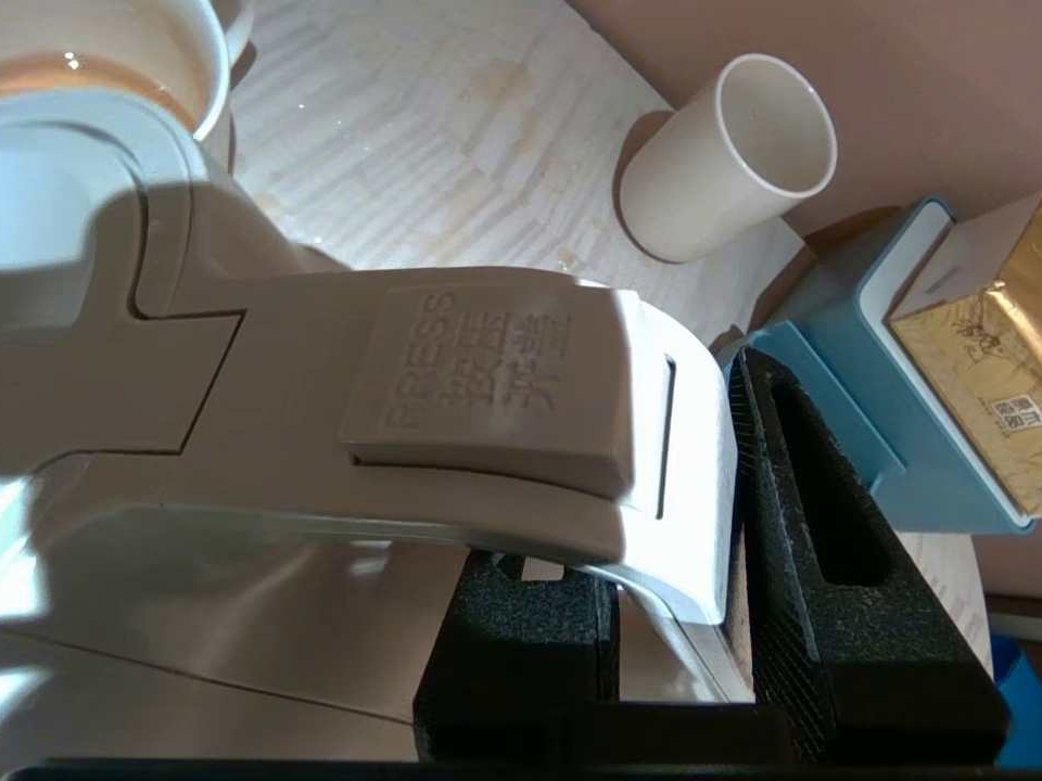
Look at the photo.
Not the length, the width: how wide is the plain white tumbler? I'd say 6.5 cm.
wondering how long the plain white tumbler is Approximately 11.9 cm.
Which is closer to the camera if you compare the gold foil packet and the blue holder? That's the gold foil packet.
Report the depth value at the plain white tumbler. 30.8 cm.
